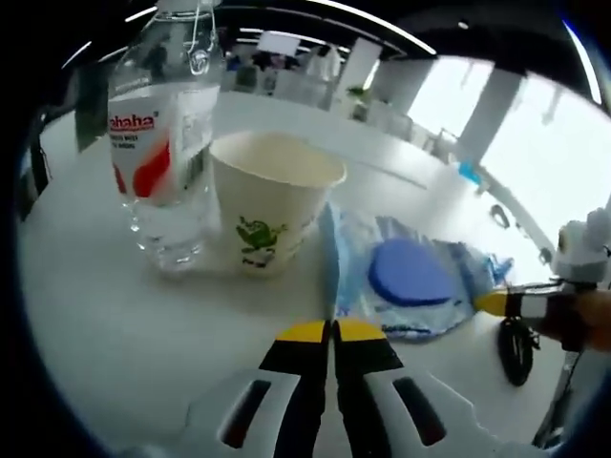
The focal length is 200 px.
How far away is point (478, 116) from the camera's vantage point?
1.87 m

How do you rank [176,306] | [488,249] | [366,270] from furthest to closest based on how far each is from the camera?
[488,249] → [366,270] → [176,306]

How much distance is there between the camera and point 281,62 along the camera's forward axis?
216.5 centimetres

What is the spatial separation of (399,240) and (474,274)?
116mm

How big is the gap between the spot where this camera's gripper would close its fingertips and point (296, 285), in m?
0.03

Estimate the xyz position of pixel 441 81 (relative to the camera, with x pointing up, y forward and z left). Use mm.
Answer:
(2878, 2513, -2233)

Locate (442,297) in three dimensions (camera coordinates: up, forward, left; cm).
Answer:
(-6.1, 16.5, -11.5)

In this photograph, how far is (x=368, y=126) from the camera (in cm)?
83.1

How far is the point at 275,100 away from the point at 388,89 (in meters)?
4.83

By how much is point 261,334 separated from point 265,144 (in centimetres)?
11.8

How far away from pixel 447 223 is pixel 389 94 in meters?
5.13

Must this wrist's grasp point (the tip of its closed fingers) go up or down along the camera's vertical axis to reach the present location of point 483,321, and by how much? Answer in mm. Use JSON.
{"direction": "down", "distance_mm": 57}

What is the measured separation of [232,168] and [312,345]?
0.09 meters

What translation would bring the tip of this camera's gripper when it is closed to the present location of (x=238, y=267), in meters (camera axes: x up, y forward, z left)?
(0.027, 0.004, 0.056)

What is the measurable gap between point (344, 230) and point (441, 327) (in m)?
0.13

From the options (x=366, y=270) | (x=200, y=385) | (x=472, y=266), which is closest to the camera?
(x=200, y=385)

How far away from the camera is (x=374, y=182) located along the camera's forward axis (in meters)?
0.33

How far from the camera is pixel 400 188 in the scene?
355 mm

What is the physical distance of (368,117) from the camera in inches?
50.72

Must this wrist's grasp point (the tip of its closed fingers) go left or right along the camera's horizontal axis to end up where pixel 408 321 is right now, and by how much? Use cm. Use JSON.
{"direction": "right", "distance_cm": 7.0}

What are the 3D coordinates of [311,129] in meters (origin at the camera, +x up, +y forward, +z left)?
(0.260, 0.456, 0.029)

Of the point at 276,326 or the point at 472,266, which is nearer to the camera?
the point at 276,326

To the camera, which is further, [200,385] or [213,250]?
[213,250]

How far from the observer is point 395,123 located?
1.36 metres

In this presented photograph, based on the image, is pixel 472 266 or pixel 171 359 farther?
pixel 472 266

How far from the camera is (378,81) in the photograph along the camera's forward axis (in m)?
4.06

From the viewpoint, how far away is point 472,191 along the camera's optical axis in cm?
76.4
